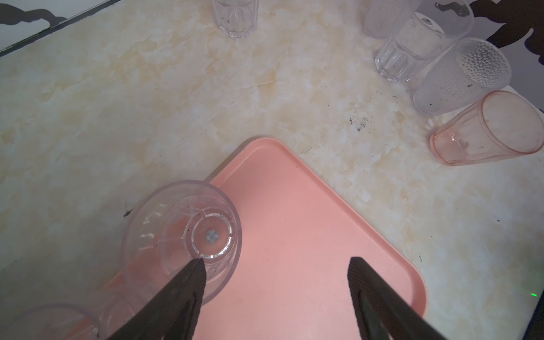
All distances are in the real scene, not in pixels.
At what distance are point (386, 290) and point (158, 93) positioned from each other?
0.319 m

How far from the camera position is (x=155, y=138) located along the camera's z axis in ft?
0.828

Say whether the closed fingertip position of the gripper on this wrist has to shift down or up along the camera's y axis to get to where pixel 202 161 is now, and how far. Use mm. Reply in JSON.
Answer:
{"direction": "up", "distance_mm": 51}

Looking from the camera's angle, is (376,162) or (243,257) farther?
(376,162)

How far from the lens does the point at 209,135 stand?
259 millimetres

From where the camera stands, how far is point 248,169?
246 mm

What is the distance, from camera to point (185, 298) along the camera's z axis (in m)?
0.079

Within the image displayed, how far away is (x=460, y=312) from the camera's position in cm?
22.2

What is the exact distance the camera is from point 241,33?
308 mm

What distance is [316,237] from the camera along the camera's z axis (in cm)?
23.0

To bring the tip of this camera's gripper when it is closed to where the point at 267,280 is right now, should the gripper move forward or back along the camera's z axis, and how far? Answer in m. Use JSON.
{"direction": "forward", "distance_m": 0.119}

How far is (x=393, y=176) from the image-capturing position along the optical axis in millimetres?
264

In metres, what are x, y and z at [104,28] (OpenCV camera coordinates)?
(-0.267, -0.194, 0.296)

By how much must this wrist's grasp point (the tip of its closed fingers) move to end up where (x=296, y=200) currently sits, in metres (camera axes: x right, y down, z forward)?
(0.028, -0.005, 0.146)

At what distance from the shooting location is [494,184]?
0.895 ft

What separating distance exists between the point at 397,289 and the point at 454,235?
0.107 meters

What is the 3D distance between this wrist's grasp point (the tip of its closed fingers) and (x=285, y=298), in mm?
147

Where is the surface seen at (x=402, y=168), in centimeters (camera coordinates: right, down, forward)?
(17.9, 0.9, 26.8)

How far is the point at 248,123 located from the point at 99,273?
0.231 metres

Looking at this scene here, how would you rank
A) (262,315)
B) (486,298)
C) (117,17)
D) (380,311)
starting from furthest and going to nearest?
(117,17) → (486,298) → (262,315) → (380,311)

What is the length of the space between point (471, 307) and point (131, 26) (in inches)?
23.21

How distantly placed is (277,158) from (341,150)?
92mm

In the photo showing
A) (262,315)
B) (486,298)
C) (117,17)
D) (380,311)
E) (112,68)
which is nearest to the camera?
(380,311)

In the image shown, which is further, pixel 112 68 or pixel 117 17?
pixel 117 17

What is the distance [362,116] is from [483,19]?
12.92 inches

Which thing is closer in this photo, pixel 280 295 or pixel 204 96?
pixel 280 295

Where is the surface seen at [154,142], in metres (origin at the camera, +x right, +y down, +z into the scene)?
(-0.159, -0.024, 0.251)
